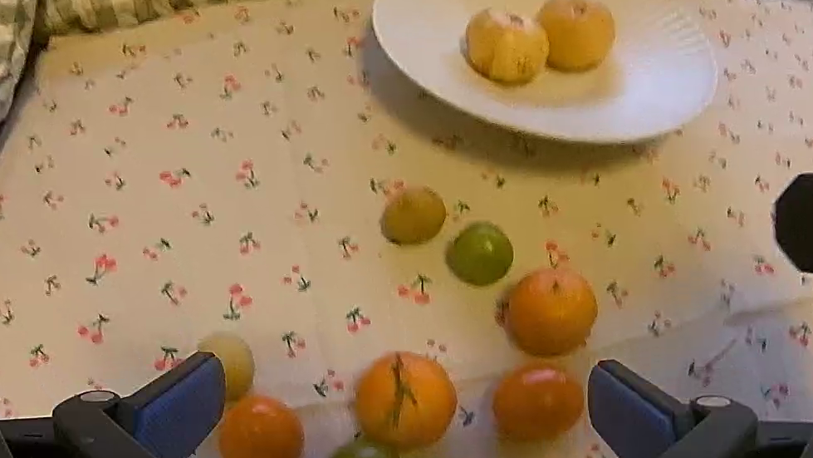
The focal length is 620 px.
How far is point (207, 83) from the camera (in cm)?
37.2
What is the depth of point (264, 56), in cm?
38.8
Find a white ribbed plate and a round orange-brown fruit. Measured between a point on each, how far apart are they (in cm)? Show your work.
White ribbed plate: pixel (658, 74), depth ≈ 35.8 cm
Round orange-brown fruit: pixel (404, 393), depth ≈ 22.1 cm
Offset in the image plane ≈ 22.2 cm
Depth offset = 35.8 - 22.1 = 13.7 cm
Straight-line distance = √(offset in the image plane² + depth offset²) = √(22.2² + 13.7²) = 26.1 cm
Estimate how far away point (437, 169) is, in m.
0.33
